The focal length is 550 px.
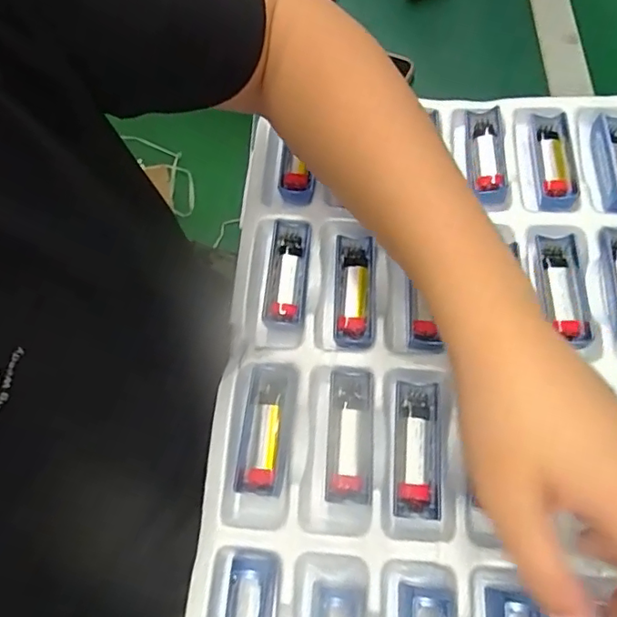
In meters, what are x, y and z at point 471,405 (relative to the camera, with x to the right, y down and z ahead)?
(0.077, 0.045, 0.260)

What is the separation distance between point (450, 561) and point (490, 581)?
2.7 centimetres

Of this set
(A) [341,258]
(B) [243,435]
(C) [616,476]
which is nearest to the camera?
(C) [616,476]

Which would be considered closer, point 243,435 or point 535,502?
point 535,502

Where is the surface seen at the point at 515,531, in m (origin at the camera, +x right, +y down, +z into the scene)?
(0.090, 0.096, 0.242)

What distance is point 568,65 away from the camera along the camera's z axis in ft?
1.855

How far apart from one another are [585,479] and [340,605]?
15.7 centimetres

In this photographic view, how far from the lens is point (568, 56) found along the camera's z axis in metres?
0.558

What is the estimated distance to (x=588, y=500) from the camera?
0.730 feet

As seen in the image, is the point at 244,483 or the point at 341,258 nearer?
the point at 244,483

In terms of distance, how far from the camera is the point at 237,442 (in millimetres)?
356

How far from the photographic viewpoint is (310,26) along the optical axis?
31.7 centimetres

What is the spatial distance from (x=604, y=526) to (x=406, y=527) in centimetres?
13.9

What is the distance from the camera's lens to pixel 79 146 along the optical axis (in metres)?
0.261

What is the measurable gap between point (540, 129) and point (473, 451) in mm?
290

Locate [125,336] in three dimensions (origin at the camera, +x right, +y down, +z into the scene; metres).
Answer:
(-0.107, 0.015, 0.325)

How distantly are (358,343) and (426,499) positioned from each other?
4.10 inches

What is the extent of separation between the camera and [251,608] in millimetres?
341

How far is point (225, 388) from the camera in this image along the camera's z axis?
0.372m

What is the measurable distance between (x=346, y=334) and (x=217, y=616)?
0.592 feet

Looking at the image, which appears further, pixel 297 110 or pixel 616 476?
pixel 297 110

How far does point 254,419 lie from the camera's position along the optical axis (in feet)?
1.182

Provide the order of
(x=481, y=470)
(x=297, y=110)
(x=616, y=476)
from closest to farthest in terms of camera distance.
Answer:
(x=616, y=476), (x=481, y=470), (x=297, y=110)
